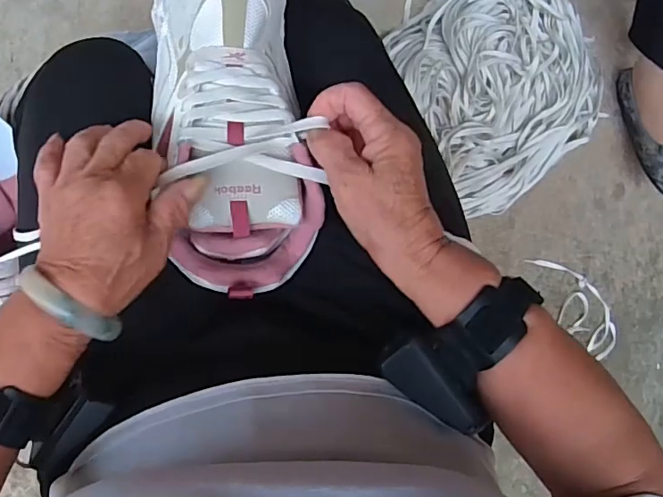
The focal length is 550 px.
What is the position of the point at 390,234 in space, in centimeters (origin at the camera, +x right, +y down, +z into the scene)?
(3.4, -0.8, 30.7)

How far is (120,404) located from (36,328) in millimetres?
82

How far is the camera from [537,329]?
0.294 metres

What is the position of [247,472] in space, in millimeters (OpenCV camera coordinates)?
(-35, 101, 232)

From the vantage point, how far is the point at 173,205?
0.307m

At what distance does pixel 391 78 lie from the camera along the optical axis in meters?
0.452

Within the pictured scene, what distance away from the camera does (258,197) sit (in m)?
0.353

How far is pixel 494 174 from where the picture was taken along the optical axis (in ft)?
2.535

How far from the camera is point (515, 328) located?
29.4 centimetres

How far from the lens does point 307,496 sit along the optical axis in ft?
0.705

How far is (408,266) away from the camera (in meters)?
0.310

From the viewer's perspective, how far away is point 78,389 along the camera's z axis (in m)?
0.288

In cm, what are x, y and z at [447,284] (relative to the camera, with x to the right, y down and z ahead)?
(6.6, 1.8, 30.3)
